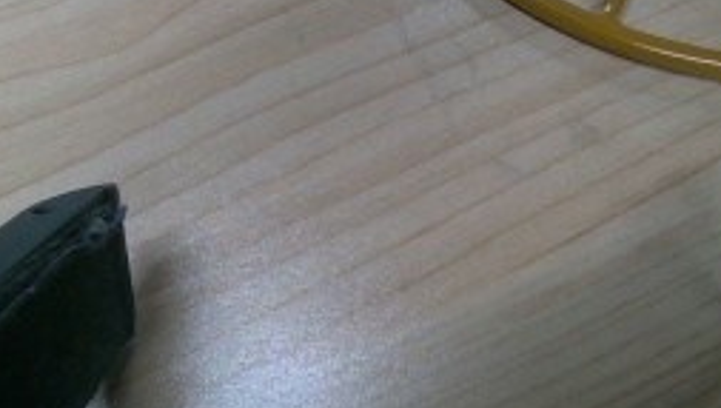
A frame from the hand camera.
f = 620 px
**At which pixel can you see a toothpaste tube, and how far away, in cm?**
This photo doesn't show any toothpaste tube.

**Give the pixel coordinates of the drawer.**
I can't find the drawer in this picture.

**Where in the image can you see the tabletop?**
[332, 258]

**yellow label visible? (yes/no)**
No.

